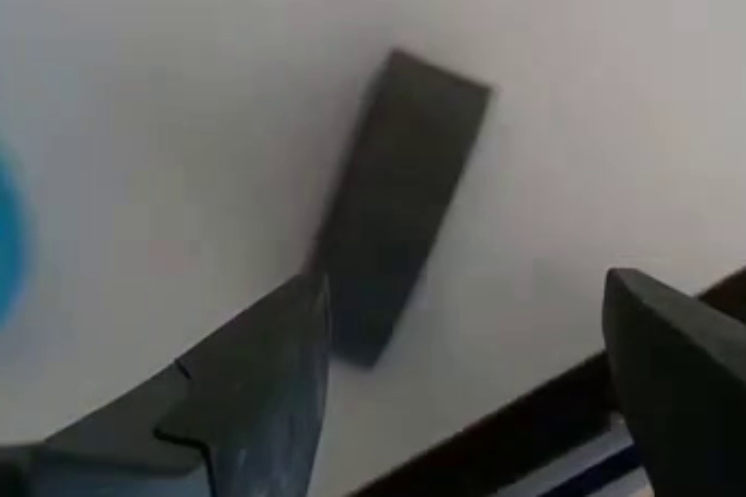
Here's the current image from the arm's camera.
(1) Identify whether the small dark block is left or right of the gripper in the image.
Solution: Easy: left.
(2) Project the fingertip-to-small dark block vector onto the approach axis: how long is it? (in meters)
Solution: Approximately 0.029 meters.
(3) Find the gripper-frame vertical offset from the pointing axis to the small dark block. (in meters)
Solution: A correction of 0.005 meters up.
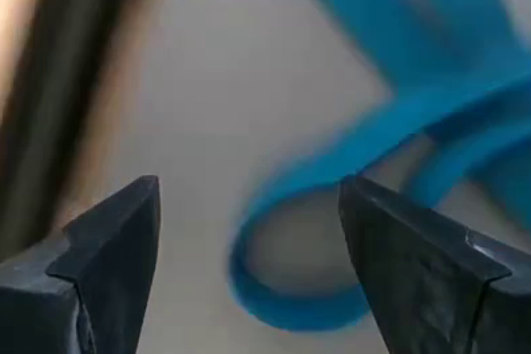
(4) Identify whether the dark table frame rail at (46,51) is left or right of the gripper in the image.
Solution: Easy: left.
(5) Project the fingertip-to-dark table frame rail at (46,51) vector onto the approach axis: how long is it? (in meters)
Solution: Approximately 0.018 meters.
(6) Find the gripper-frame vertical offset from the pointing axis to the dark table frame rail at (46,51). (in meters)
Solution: A correction of 0.034 meters up.
